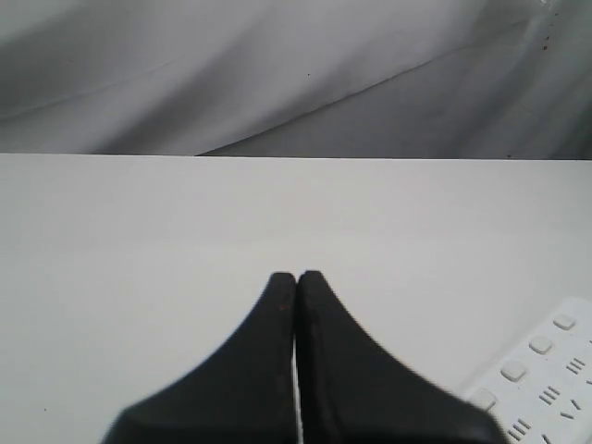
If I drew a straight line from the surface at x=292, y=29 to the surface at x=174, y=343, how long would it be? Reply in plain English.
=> The actual distance between the surface at x=292, y=29 and the surface at x=174, y=343 is close to 0.633 metres.
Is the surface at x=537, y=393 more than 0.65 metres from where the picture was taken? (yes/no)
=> no
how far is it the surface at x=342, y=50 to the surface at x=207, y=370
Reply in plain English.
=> Between the surface at x=342, y=50 and the surface at x=207, y=370, the distance is 0.859 metres.
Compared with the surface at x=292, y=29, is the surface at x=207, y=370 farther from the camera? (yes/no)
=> no
